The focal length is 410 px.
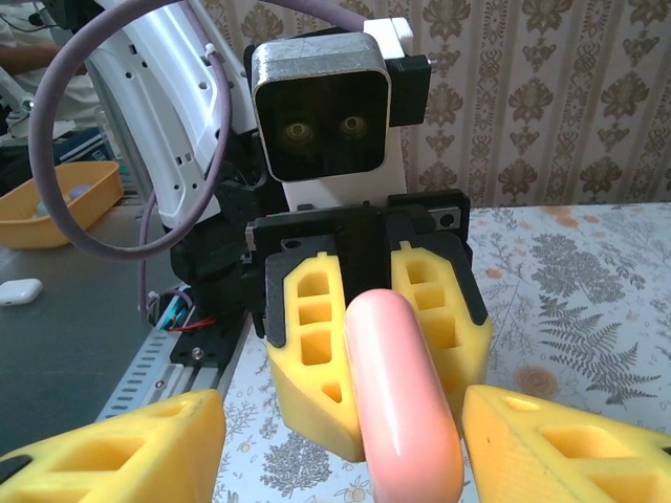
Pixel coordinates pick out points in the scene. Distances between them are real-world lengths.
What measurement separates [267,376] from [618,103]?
2.225ft

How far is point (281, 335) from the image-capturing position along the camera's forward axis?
0.125 m

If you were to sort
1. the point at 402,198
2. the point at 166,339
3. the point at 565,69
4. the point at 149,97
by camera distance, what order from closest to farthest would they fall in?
the point at 402,198, the point at 149,97, the point at 166,339, the point at 565,69

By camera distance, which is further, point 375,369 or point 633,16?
point 633,16

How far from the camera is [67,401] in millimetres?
444

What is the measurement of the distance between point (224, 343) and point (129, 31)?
0.327 meters

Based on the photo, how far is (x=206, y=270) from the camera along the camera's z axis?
472 millimetres

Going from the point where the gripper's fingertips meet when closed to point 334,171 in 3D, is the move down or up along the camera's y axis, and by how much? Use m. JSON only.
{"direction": "up", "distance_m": 0.064}

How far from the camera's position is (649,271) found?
20.84 inches

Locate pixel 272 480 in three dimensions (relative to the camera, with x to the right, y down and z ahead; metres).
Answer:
(-0.058, 0.201, 0.356)

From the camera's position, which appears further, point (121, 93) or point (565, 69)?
point (565, 69)

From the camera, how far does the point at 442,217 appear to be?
0.581 feet

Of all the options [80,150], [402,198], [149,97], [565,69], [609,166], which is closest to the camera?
[402,198]

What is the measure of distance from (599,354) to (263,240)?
424 millimetres

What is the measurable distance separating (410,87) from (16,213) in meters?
0.872

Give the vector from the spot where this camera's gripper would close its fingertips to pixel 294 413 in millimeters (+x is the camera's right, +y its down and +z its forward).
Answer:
(-15, 14, 32)

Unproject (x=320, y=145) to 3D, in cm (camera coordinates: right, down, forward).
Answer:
(-0.6, -3.5, 13.7)

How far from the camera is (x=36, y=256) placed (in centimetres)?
69.5

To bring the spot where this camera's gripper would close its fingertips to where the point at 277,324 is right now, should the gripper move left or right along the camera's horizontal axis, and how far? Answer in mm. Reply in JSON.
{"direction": "left", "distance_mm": 20}

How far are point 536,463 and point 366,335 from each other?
54mm

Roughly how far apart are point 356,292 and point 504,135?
2.059 ft

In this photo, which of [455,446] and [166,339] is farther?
[166,339]

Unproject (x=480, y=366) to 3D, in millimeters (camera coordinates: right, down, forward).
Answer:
(41, 33, 117)

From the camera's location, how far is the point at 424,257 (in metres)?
0.142

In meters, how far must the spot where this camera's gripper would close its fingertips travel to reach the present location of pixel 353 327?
0.026

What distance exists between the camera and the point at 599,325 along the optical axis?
0.464 metres

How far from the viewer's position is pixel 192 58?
0.289m
